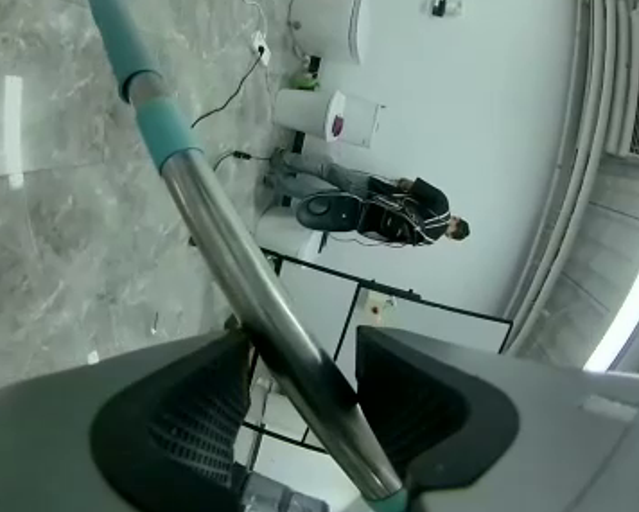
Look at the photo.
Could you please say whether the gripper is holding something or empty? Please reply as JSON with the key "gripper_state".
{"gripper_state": "holding something"}
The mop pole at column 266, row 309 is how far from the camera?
0.10 m.
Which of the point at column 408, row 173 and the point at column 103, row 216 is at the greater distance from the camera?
The point at column 408, row 173.
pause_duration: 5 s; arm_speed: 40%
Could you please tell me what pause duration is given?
The pause duration given is 5 s.
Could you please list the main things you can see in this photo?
I can see a metal pole with teal sections, two dark gripper fingers, a person in dark clothes, a shiny grey floor, white walls, cables and a black-framed structure.
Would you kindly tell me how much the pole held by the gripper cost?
I'm afraid I can't tell the pole's price from a photo.
